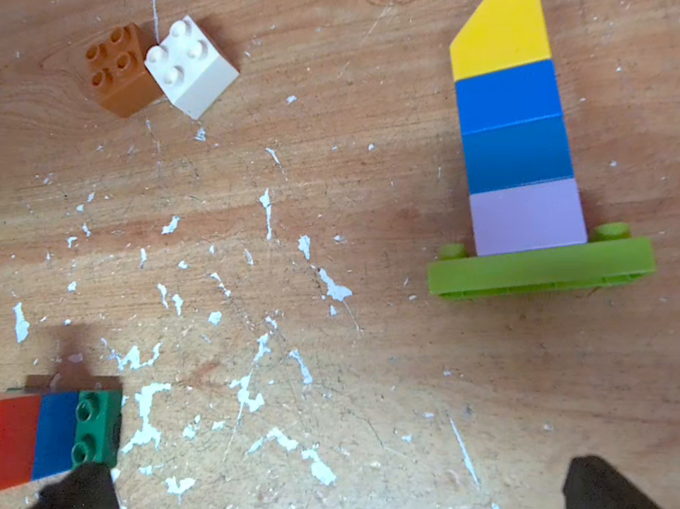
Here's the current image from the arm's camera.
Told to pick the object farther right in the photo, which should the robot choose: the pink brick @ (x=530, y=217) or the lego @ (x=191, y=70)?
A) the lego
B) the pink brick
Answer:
B)
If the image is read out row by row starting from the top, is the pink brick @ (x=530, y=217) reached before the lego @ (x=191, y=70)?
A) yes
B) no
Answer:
B)
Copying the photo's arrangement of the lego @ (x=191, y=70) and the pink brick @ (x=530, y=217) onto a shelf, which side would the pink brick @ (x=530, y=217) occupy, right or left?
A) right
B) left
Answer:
A)
